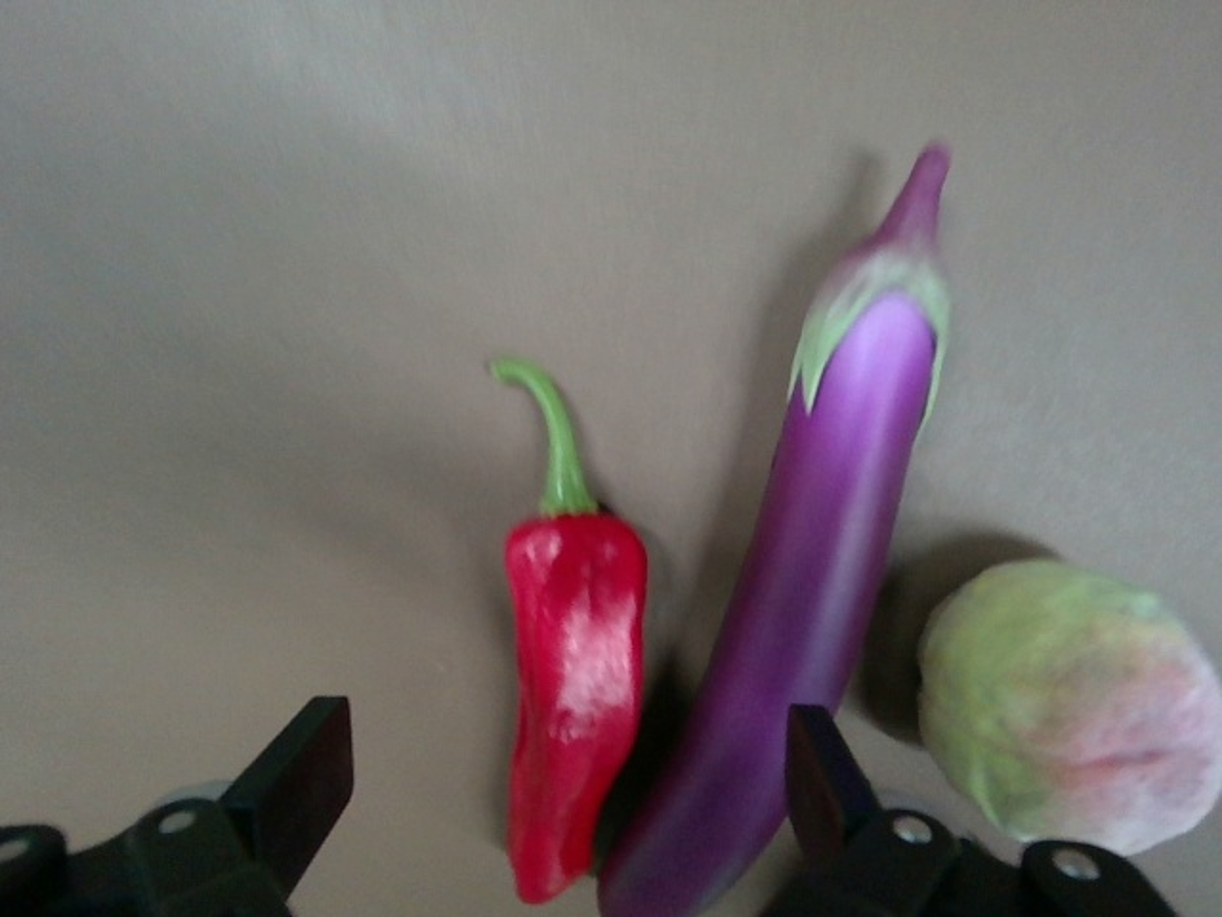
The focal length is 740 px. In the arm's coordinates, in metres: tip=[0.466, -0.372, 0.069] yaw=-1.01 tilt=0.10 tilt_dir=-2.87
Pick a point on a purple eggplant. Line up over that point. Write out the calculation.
Purple eggplant: at (867, 362)
Going straight down, the gripper lands at: (584, 660)
Error right in the picture ≈ 0.074 m
Error up in the picture ≈ 0.082 m
Picture right, in the arm's axes = (cos(yaw), sin(yaw)) = (cos(-1.01), sin(-1.01)) = (0.532, -0.847)
Picture up, in the arm's axes = (-sin(yaw), cos(yaw)) = (0.847, 0.532)
Move = error right * picture right + error up * picture up = 0.074 * (0.532, -0.847) + 0.082 * (0.847, 0.532) = (0.109, -0.019) m
Target = tip + move = (0.466, -0.372) + (0.109, -0.019) = (0.575, -0.391) m
Length of the move = sqrt(0.109^2 + (-0.019)^2) = 0.111 m
Lined up before moving (within 0.02 m)? 0.111 >= 0.02, so no
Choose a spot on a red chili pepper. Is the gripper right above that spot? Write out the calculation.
Red chili pepper: at (575, 562)
Going straight down, the gripper lands at: (584, 660)
Error right in the picture ≈ -0.002 m
Error up in the picture ≈ 0.027 m
Picture right, in the arm's axes = (cos(yaw), sin(yaw)) = (cos(-1.01), sin(-1.01)) = (0.532, -0.847)
Picture up, in the arm's axes = (-sin(yaw), cos(yaw)) = (0.847, 0.532)
Move = error right * picture right + error up * picture up = -0.002 * (0.532, -0.847) + 0.027 * (0.847, 0.532) = (0.022, 0.016) m
Target = tip + move = (0.466, -0.372) + (0.022, 0.016) = (0.488, -0.356) m
Length of the move = sqrt(0.022^2 + 0.016^2) = 0.027 m
Lined up (within 0.02 m)? 0.027 >= 0.02, so no
